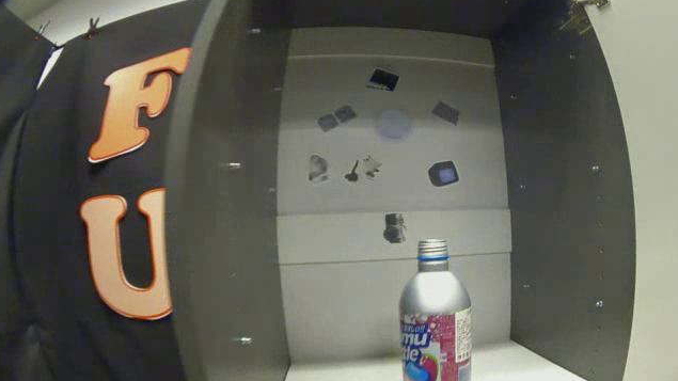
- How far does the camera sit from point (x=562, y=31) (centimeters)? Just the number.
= 32.8
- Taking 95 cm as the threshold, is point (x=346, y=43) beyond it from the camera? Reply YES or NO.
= NO
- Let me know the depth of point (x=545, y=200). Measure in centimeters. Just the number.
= 39.6
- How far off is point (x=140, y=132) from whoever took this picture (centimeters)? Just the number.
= 75.8
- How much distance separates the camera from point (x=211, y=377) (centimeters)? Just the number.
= 18.7
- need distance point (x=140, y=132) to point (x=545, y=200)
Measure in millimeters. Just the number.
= 886
